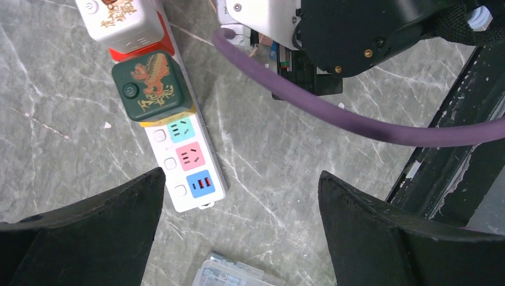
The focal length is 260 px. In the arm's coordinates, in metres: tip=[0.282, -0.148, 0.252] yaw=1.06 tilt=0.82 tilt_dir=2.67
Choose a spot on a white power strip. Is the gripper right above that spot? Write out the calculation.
White power strip: pixel (184, 161)
Going straight down, the gripper lands at: (255, 146)
Gap right in the picture: about -0.098 m
Gap up in the picture: about -0.022 m
Picture right, in the arm's axes = (cos(yaw), sin(yaw)) = (cos(1.06), sin(1.06)) = (0.489, 0.872)
Picture up, in the arm's axes = (-sin(yaw), cos(yaw)) = (-0.872, 0.489)
Move = gap right * picture right + gap up * picture up = -0.098 * (0.489, 0.872) + (-0.022) * (-0.872, 0.489) = (-0.029, -0.096) m
Target = tip + move = (0.282, -0.148) + (-0.029, -0.096) = (0.253, -0.244) m
Length of the move = sqrt((-0.029)^2 + (-0.096)^2) = 0.100 m
Lined up (within 0.02 m)? 0.100 >= 0.02, so no
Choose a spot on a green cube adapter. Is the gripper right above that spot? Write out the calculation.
Green cube adapter: pixel (152, 87)
Going straight down, the gripper lands at: (255, 146)
Gap right in the picture: about -0.092 m
Gap up in the picture: about 0.063 m
Picture right, in the arm's axes = (cos(yaw), sin(yaw)) = (cos(1.06), sin(1.06)) = (0.489, 0.872)
Picture up, in the arm's axes = (-sin(yaw), cos(yaw)) = (-0.872, 0.489)
Move = gap right * picture right + gap up * picture up = -0.092 * (0.489, 0.872) + 0.063 * (-0.872, 0.489) = (-0.100, -0.049) m
Target = tip + move = (0.282, -0.148) + (-0.100, -0.049) = (0.182, -0.197) m
Length of the move = sqrt((-0.100)^2 + (-0.049)^2) = 0.111 m
Lined up (within 0.02 m)? 0.111 >= 0.02, so no
